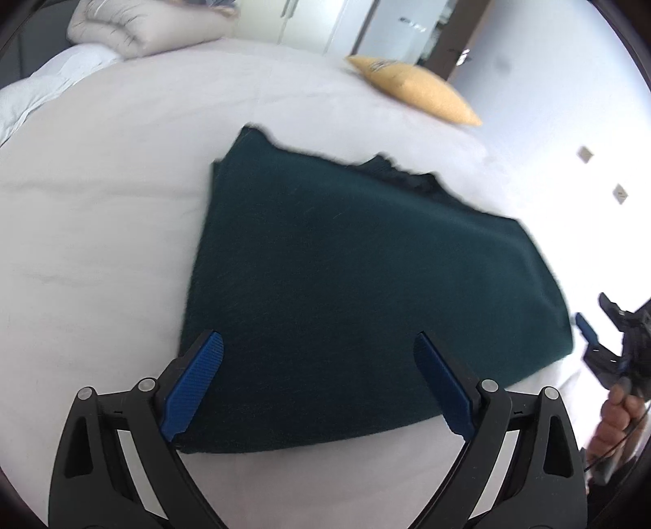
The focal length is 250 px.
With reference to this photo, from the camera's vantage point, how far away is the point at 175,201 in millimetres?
203

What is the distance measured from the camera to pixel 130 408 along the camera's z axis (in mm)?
53

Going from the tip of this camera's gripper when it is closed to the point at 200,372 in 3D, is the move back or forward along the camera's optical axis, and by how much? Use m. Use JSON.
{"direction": "back", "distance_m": 0.039}

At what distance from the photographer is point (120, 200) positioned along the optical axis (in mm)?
182

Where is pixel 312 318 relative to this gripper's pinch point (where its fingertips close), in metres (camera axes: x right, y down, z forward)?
(-0.003, -0.001, 0.037)

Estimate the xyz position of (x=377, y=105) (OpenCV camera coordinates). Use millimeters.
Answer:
(154, -417, 545)

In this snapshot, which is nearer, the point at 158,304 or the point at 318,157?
the point at 158,304

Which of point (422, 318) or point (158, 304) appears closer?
point (158, 304)

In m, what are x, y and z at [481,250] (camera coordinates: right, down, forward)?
(0.198, -0.021, 0.262)

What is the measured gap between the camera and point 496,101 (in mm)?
1461

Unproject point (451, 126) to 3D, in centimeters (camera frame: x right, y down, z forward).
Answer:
(47.1, -49.7, 70.4)

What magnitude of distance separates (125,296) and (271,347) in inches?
4.39

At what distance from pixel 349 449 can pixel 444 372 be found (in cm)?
9.7

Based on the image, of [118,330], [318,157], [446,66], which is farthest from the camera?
[446,66]

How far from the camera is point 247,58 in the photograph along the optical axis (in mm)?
586

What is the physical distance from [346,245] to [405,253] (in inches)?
2.24

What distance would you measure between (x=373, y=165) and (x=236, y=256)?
215 millimetres

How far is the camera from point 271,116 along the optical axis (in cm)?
34.4

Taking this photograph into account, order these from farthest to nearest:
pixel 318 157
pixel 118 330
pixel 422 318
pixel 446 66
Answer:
pixel 446 66, pixel 318 157, pixel 422 318, pixel 118 330

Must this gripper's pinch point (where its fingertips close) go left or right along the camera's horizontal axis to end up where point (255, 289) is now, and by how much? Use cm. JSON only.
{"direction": "left", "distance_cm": 4.1}

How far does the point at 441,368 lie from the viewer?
0.084 metres

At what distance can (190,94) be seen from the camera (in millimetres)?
341

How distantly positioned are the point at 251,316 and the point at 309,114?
373 millimetres

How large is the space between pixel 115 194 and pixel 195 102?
24.5 cm

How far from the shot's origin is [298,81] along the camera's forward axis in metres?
0.504

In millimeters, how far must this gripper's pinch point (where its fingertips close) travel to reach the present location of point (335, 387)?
45

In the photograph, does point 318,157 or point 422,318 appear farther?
point 318,157
